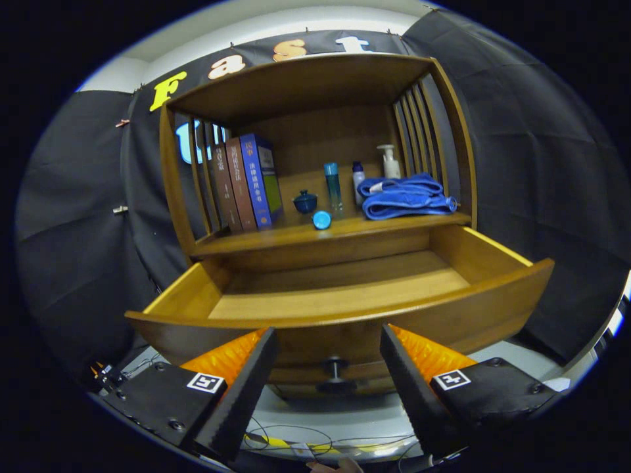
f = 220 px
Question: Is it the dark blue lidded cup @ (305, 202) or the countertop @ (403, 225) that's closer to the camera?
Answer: It looks like the countertop is nearer.

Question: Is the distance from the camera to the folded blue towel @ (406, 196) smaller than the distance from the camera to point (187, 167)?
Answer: yes

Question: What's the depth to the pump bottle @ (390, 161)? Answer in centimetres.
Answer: The pump bottle @ (390, 161) sits about 52.5 centimetres away.

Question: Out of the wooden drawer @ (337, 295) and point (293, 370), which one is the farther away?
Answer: The wooden drawer @ (337, 295) is farther.

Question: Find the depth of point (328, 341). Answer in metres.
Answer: Roughly 0.151 metres.

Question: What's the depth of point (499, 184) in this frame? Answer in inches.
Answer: 23.9 inches, roughly.

